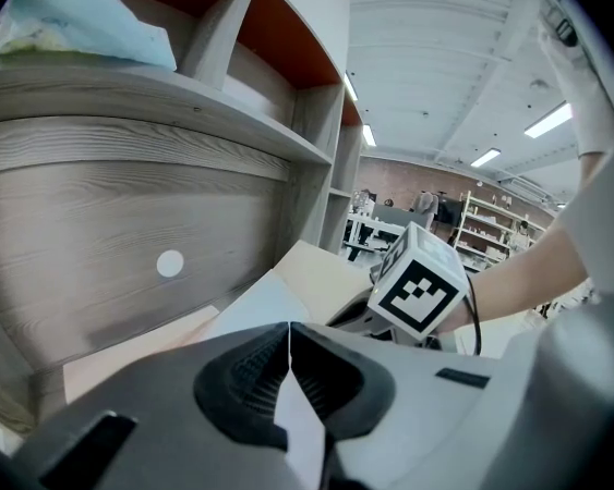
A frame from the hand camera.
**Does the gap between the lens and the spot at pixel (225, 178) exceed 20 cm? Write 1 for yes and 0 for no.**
1

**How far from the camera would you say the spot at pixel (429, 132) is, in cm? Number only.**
274.5

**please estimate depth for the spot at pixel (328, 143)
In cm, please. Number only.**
35.7

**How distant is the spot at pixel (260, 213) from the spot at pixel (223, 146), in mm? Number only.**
187

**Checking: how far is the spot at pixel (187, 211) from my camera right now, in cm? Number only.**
23.1

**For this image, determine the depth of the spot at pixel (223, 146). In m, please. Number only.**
0.233

